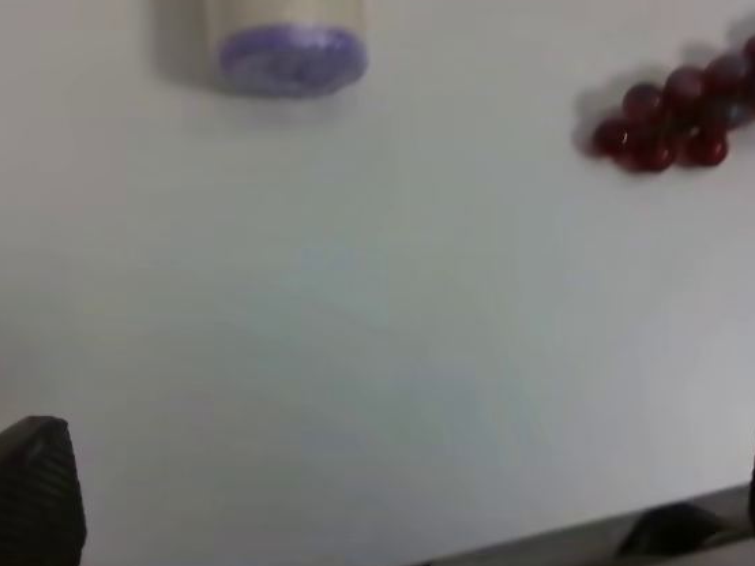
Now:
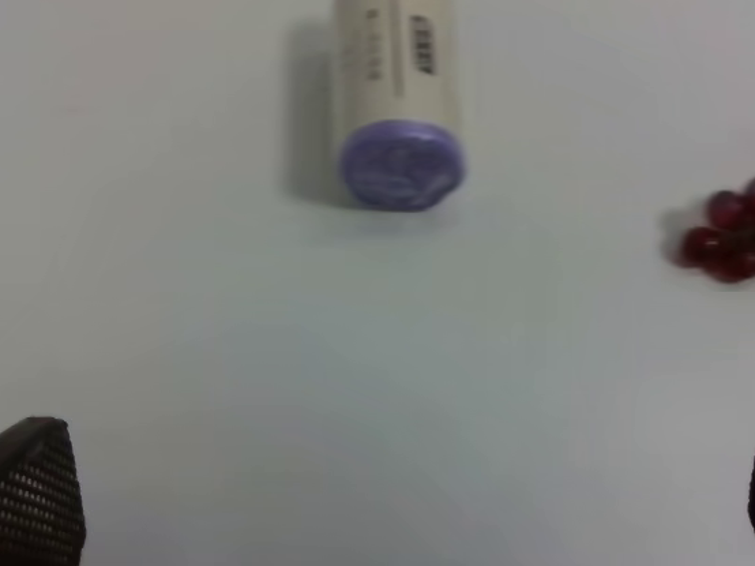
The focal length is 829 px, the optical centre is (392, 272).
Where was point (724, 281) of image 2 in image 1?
[637, 172]
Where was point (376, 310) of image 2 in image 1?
[273, 222]
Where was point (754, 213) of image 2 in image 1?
[674, 108]
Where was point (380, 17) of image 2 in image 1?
out of view
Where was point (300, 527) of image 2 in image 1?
[209, 459]
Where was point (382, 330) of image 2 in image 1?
[280, 245]
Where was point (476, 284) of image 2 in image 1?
[380, 187]
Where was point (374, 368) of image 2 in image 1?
[274, 289]
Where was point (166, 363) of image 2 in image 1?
[41, 294]
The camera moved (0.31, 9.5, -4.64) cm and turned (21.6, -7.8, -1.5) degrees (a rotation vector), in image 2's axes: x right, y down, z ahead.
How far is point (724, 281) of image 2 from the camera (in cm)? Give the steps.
Match in image 1: (637, 172)
Lens distortion: small
Corrected for the turn = (637, 172) rotated by (-21.6, 7.8, 1.5) degrees = (775, 502)
Shift in y = 502 - 281 = 221 px
Pixels from centre = 502 - 272 = 230 px
Depth = (focal length * move down - pixels from centre * move ahead) / shift = (829 * 9.5 - 230 * (-4.64)) / 221 = (7875.5 - (-1067.2)) / 221 = 8942.7 / 221 = 40.5 cm
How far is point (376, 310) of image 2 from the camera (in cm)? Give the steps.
Match in image 1: (273, 222)
Lens distortion: small
Corrected for the turn = (273, 222) rotated by (-21.6, 7.8, 1.5) degrees = (382, 541)
Shift in y = 541 - 310 = 231 px
Pixels from centre = 541 - 272 = 269 px
Depth = (focal length * move down - pixels from centre * move ahead) / shift = (829 * 9.5 - 269 * (-4.64)) / 231 = (7875.5 - (-1248.16)) / 231 = 9123.66 / 231 = 39.5 cm
